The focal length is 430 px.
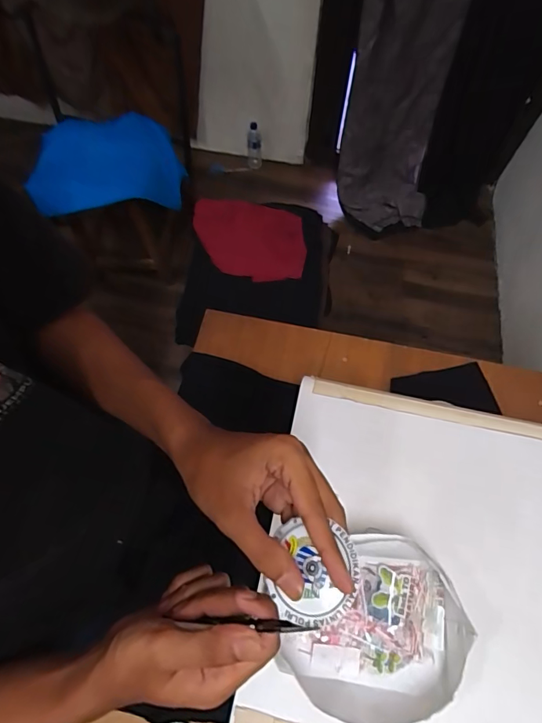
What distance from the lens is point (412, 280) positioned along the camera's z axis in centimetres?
183.3

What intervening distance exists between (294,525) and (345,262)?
5.373ft

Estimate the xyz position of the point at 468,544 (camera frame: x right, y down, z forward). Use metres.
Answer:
(0.232, 0.213, 0.523)

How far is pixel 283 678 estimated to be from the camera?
461 millimetres

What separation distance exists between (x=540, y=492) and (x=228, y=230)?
0.904 meters

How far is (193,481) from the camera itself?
1.043ft

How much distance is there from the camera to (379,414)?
0.582 metres

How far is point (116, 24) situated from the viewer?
1250 millimetres

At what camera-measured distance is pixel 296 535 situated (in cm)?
30.0

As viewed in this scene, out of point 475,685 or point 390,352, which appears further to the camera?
point 390,352

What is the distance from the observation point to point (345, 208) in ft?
6.320

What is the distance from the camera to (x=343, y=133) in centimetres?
186.4

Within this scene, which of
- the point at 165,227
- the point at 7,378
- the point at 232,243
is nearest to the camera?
the point at 7,378

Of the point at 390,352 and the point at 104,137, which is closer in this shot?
the point at 390,352

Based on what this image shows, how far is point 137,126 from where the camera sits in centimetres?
129.6

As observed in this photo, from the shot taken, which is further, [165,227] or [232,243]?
[165,227]

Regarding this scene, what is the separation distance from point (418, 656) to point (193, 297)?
144.8cm

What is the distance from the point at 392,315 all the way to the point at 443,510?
52.37 inches

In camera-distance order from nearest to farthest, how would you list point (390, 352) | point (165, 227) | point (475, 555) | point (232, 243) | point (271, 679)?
point (271, 679) → point (475, 555) → point (390, 352) → point (232, 243) → point (165, 227)

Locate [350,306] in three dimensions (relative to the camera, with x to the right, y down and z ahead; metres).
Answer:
(0.330, -0.234, 1.759)

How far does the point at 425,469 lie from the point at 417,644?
185 mm

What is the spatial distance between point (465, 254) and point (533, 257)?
0.270 meters

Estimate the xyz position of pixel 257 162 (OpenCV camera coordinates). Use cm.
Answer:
(-6.6, -97.0, 198.6)
